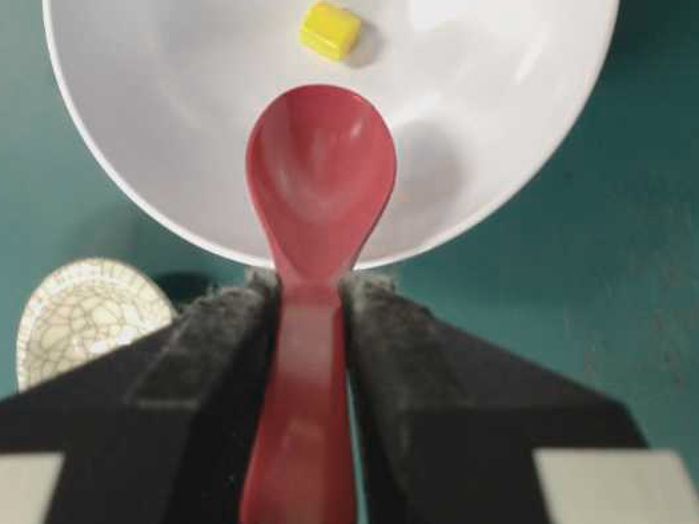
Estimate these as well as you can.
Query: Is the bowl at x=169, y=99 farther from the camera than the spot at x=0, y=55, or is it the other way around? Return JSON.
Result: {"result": "spot at x=0, y=55"}
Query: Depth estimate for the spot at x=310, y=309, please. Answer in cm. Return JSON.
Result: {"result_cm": 16}
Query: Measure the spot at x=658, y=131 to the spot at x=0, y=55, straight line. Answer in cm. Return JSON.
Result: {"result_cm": 23}
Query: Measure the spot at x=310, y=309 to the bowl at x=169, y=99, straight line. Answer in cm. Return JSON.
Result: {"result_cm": 12}
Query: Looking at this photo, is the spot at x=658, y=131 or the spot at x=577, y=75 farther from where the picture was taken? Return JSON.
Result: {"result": "spot at x=658, y=131"}
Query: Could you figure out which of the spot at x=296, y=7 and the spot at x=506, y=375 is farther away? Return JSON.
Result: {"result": "spot at x=296, y=7"}
